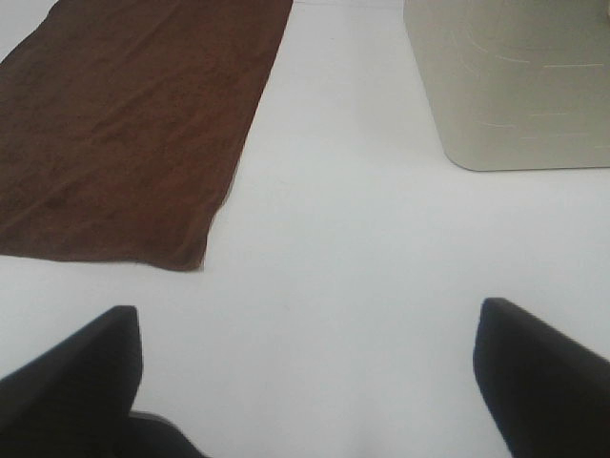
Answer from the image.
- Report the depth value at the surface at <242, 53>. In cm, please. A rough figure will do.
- about 59 cm
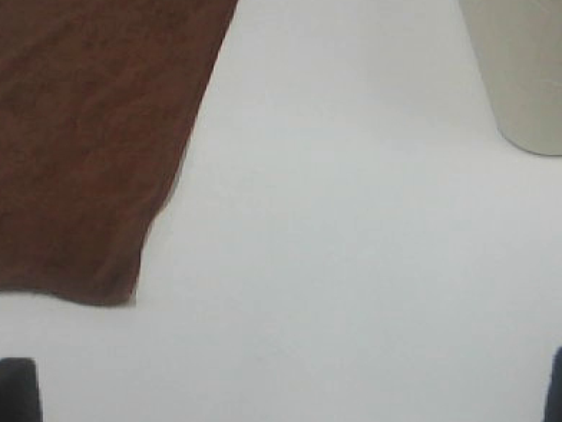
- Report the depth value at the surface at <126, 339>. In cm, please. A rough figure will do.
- about 39 cm
